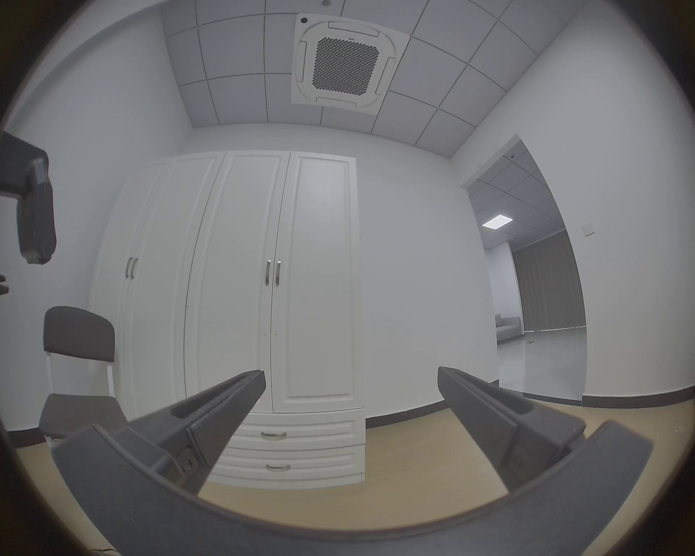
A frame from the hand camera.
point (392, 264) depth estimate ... 1.55 meters
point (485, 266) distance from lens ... 1.82 meters
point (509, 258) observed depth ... 4.70 meters
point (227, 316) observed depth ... 0.70 meters
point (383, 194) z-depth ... 1.71 meters
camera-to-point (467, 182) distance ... 2.01 meters
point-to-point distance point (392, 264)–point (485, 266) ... 1.19 meters
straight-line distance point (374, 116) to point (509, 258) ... 5.73 meters
